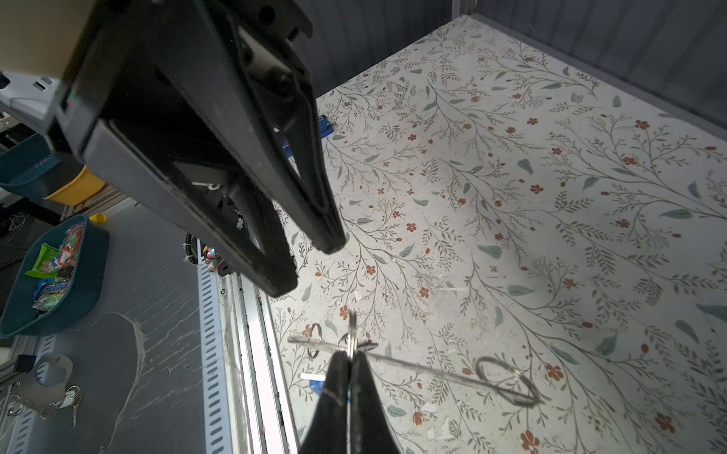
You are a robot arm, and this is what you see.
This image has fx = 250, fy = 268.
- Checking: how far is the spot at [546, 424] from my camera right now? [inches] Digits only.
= 10.8
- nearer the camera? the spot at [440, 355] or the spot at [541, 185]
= spot at [440, 355]
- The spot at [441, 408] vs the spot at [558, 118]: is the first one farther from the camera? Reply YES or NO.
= NO
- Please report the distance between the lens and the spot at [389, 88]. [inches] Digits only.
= 24.5
